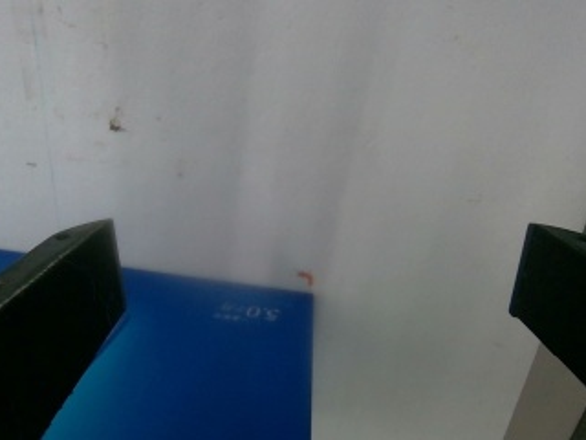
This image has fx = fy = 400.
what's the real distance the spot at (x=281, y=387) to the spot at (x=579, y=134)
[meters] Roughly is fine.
approx. 0.19 metres

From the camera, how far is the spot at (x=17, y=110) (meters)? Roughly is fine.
approx. 0.21 metres

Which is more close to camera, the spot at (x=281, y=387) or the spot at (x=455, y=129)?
the spot at (x=281, y=387)

